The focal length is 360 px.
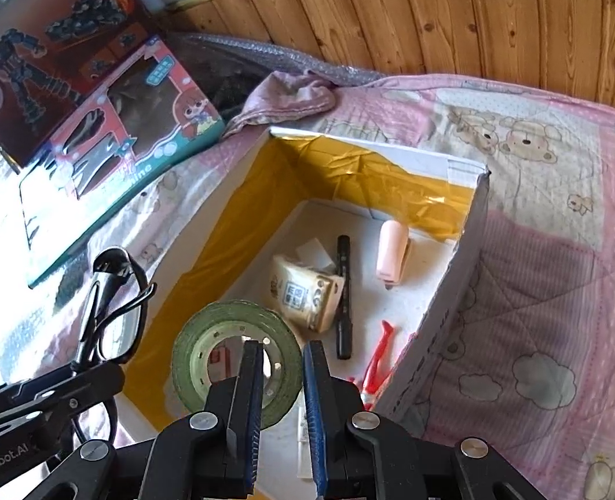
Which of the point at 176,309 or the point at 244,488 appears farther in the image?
the point at 176,309

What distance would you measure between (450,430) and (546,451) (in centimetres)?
9.2

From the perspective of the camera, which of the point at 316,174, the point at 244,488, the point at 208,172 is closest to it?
the point at 244,488

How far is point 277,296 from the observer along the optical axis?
13.89 inches

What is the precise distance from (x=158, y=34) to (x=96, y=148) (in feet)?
0.871

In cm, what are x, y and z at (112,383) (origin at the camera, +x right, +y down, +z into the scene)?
(-10.6, 7.4, 16.6)

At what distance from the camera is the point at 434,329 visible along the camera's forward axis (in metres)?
0.223

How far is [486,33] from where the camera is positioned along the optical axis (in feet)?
1.265

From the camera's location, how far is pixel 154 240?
1.661 feet

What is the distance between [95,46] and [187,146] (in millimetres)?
358

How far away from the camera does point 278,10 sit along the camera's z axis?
0.517 metres

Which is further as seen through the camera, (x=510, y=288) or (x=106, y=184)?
(x=106, y=184)

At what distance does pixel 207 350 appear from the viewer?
0.402ft

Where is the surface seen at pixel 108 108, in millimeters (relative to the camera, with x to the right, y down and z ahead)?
(-386, -284, 583)

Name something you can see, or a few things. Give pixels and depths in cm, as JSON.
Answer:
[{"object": "wood-panelled wall", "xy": [515, 9], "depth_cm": 32.7}, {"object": "black marker", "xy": [344, 299], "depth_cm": 34.7}, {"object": "pale pink tube", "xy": [392, 252], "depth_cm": 33.2}, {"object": "tan packet", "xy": [304, 296], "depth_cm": 33.5}]

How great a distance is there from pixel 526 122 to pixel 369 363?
38.3cm

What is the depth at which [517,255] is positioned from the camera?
31.5 cm

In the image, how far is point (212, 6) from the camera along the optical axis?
557mm
